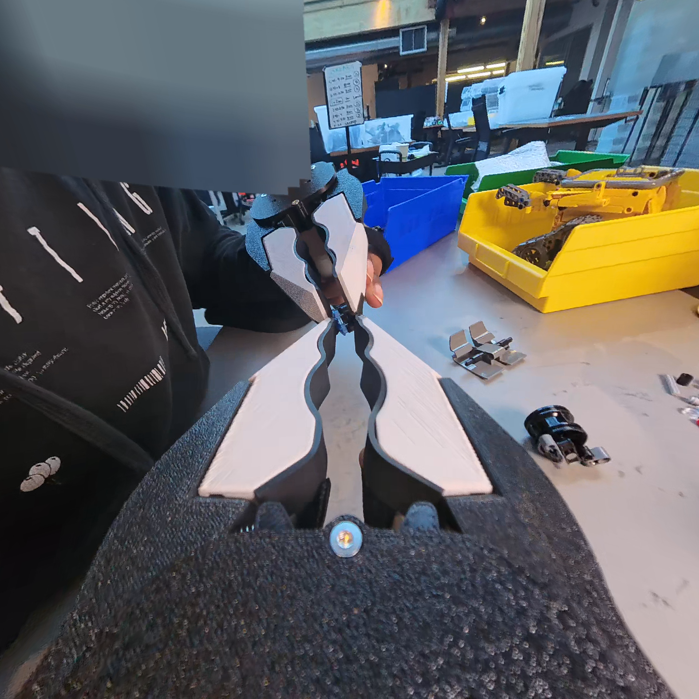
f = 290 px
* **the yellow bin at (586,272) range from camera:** 31.1 centimetres.
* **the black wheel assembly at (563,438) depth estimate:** 18.8 centimetres.
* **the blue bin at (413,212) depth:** 47.5 centimetres.
